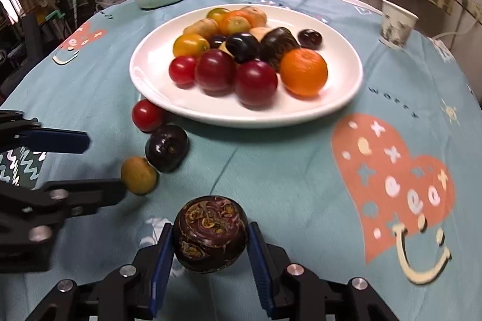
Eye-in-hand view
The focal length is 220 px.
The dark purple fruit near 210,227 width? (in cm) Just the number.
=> 3.8
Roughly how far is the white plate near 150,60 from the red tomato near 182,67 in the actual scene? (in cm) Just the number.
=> 6.4
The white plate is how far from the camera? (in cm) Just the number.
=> 22.7
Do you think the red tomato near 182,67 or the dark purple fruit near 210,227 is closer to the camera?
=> dark purple fruit
